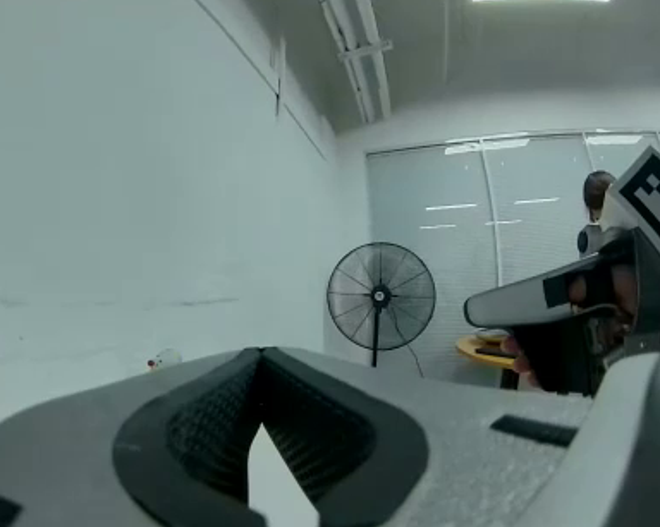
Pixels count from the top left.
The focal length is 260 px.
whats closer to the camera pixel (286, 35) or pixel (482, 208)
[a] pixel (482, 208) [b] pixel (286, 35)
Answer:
b
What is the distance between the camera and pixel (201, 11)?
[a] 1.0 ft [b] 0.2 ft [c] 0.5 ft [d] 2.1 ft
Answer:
d
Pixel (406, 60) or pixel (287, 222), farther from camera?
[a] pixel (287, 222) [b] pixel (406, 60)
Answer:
b
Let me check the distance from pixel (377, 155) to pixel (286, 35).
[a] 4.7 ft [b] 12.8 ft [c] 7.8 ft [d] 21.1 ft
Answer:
a
